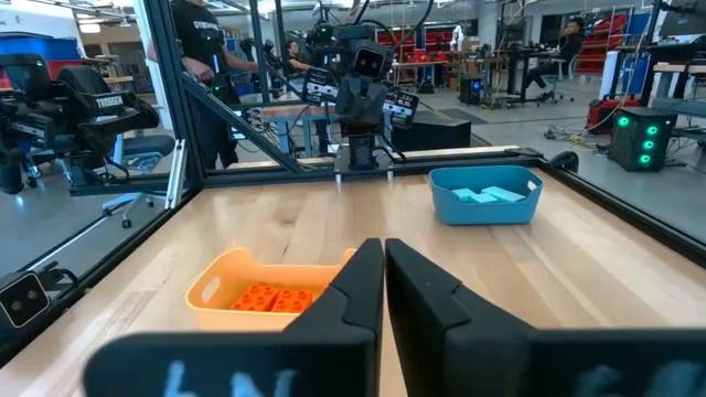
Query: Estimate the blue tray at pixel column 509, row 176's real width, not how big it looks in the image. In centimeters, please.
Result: 14 cm.
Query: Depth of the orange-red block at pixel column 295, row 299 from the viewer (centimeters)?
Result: 36 cm.
